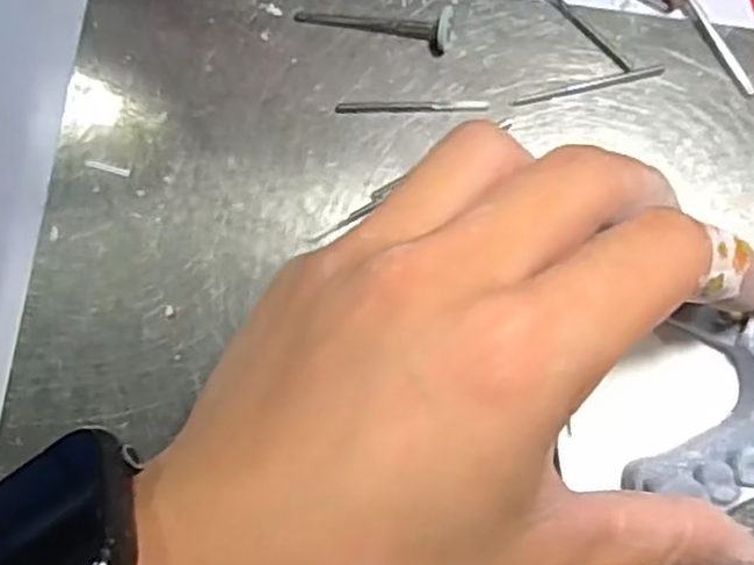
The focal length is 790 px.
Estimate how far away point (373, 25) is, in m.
0.225
